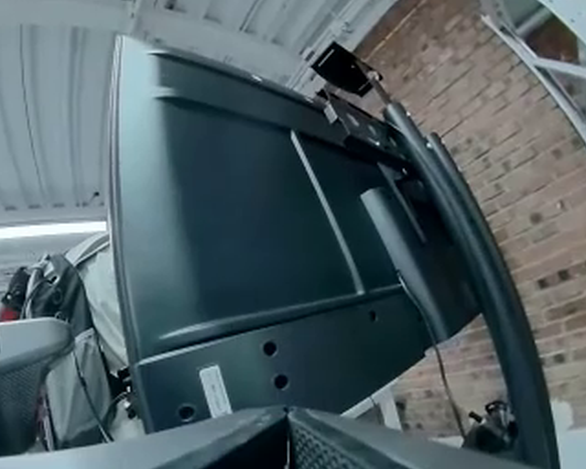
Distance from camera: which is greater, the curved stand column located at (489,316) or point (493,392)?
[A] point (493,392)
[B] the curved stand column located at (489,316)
[A] point (493,392)

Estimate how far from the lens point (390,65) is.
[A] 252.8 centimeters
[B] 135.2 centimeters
[B] 135.2 centimeters

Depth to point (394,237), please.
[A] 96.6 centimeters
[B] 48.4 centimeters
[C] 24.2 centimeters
[B] 48.4 centimeters

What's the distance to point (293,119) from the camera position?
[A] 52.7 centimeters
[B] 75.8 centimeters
[A] 52.7 centimeters

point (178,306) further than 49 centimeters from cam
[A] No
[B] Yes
[A] No

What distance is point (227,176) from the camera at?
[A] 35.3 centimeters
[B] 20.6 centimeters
[A] 35.3 centimeters

